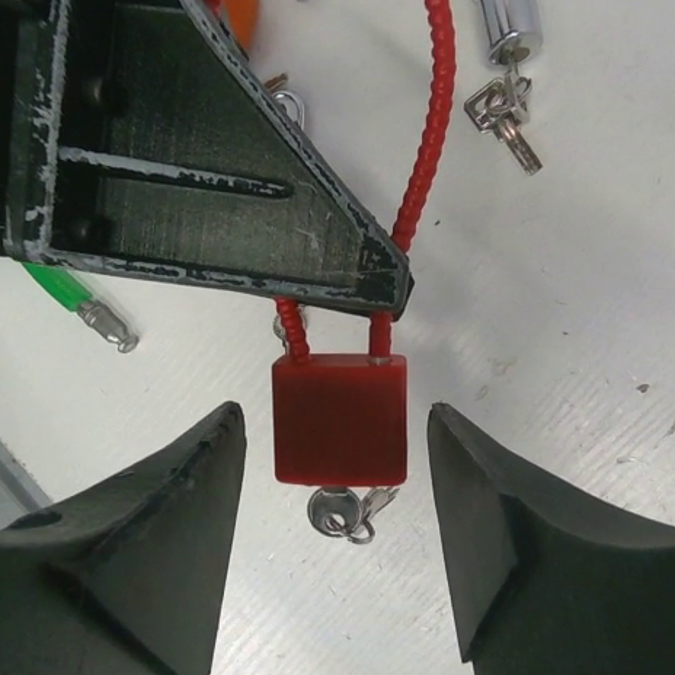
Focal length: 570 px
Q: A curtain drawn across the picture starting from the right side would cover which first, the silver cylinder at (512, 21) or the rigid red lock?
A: The silver cylinder
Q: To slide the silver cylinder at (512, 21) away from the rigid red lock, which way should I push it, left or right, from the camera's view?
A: Right
